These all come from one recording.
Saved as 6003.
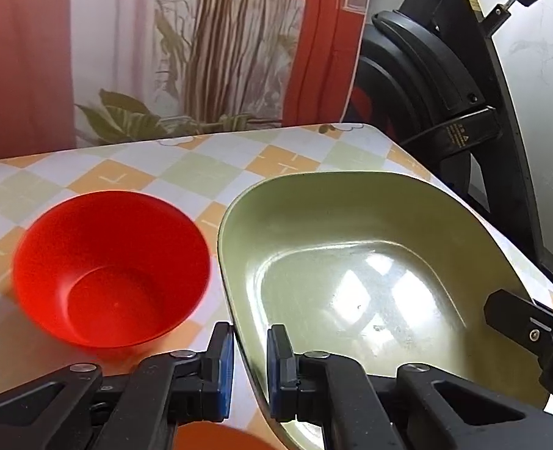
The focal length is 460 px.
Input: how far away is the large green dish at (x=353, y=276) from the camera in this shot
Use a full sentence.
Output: The camera's distance to the large green dish at (x=353, y=276) comes out to 19.7 centimeters.
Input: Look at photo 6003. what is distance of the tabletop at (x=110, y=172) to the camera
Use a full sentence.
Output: The picture puts the tabletop at (x=110, y=172) at a depth of 38.1 centimeters.
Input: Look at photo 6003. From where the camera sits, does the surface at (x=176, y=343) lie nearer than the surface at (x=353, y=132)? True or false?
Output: True
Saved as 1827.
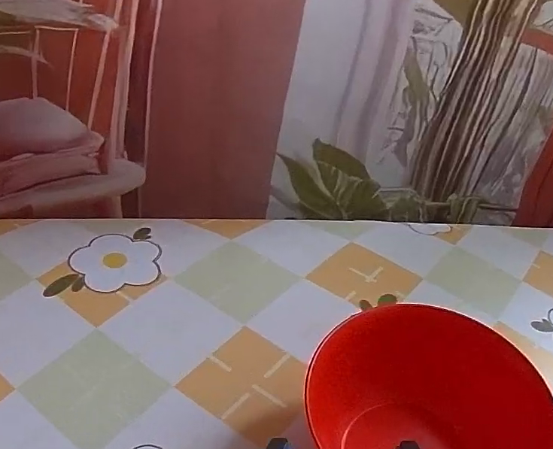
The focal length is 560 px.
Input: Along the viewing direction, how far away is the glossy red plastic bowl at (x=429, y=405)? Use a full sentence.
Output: The camera sees the glossy red plastic bowl at (x=429, y=405) at a depth of 26.7 centimeters.
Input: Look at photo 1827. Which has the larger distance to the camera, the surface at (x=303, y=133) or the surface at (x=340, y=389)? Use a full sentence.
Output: Between the surface at (x=303, y=133) and the surface at (x=340, y=389), the more distant from the lens is the surface at (x=303, y=133).
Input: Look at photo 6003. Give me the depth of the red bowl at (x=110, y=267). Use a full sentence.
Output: The camera is separated from the red bowl at (x=110, y=267) by 30.1 centimeters.
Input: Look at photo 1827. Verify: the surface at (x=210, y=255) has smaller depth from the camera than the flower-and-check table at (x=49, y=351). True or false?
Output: False
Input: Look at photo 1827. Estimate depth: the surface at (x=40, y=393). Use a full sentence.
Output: The distance from the camera to the surface at (x=40, y=393) is 25.1 centimeters.
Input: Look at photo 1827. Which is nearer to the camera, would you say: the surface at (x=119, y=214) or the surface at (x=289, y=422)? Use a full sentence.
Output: Between the surface at (x=119, y=214) and the surface at (x=289, y=422), the one closer to the camera is the surface at (x=289, y=422).
